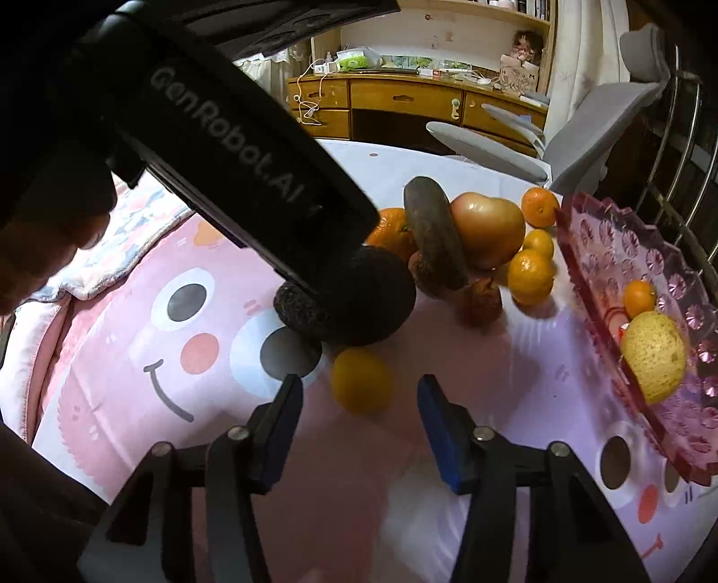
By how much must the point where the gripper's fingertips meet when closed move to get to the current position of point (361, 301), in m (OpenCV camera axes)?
(-0.001, -0.040, 0.009)

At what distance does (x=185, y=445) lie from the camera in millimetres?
131

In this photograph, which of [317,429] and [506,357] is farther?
[506,357]

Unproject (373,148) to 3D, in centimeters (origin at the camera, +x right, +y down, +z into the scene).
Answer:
(2.0, -25.2, 38.2)

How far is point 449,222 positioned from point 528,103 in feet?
3.422

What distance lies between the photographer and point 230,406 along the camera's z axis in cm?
14.9

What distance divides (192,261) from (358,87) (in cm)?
114.1

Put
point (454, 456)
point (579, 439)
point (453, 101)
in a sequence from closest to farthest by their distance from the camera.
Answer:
point (454, 456) → point (579, 439) → point (453, 101)

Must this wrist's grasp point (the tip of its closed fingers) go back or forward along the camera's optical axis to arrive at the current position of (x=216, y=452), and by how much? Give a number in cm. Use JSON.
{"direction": "back", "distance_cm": 6.7}

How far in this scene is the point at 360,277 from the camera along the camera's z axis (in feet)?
0.459

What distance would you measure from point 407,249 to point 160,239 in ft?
1.875

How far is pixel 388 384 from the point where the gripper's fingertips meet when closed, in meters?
0.015

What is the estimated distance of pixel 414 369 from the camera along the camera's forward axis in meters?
0.162

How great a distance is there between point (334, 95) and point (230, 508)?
136.8cm

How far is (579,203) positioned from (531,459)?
226mm

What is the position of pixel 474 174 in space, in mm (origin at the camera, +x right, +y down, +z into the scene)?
(159, -188, 328)

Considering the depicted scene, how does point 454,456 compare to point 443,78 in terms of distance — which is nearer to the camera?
point 454,456

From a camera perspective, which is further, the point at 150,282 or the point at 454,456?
the point at 150,282

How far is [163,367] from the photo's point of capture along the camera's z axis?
0.163m

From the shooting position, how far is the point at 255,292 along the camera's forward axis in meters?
0.204

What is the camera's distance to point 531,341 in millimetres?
169

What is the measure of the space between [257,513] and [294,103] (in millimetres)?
1477

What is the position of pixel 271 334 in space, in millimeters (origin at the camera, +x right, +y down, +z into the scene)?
(-61, 18, 181)

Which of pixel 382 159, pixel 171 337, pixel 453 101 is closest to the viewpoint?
pixel 171 337

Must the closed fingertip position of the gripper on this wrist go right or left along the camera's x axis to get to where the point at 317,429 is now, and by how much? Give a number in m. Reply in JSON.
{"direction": "left", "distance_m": 0.025}

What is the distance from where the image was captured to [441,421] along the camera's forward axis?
0.083 meters

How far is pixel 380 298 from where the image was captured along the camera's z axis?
140mm
